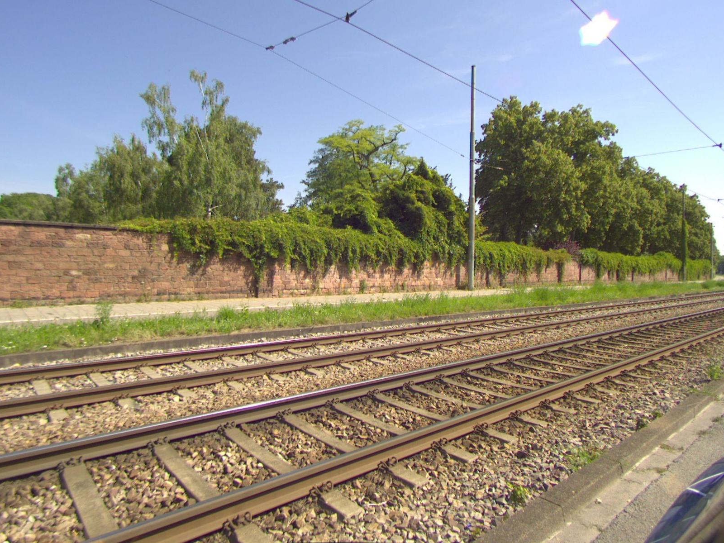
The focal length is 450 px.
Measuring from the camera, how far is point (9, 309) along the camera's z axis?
33.5 feet

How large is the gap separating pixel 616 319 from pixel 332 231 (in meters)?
10.2

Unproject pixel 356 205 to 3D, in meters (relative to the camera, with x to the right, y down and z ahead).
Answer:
(-0.26, -2.70, 19.04)

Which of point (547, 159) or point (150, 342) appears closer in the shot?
point (150, 342)

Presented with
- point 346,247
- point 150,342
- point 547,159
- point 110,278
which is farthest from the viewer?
point 547,159

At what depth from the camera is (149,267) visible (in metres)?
12.9

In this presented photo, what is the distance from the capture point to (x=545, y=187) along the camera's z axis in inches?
1486

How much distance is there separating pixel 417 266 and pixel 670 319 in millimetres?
10394

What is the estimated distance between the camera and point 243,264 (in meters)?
14.9

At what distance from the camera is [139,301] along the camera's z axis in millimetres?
12756

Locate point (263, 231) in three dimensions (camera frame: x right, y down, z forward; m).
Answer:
(-3.36, -1.32, 15.05)

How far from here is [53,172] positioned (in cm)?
7295

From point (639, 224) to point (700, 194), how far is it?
40.5 meters

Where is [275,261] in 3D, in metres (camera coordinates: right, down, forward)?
(-3.08, -0.35, 15.77)

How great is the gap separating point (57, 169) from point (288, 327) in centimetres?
8271

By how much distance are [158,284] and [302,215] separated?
707 centimetres

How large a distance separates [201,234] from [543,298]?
41.4 ft

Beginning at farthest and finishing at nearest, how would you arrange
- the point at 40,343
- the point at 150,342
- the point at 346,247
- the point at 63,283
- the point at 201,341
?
the point at 346,247, the point at 63,283, the point at 201,341, the point at 150,342, the point at 40,343

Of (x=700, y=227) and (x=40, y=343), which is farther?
(x=700, y=227)

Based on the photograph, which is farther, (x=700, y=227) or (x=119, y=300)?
(x=700, y=227)

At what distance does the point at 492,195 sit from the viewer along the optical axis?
133 feet

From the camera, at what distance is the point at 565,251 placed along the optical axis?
34.6 m

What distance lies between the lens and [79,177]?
50.4 metres
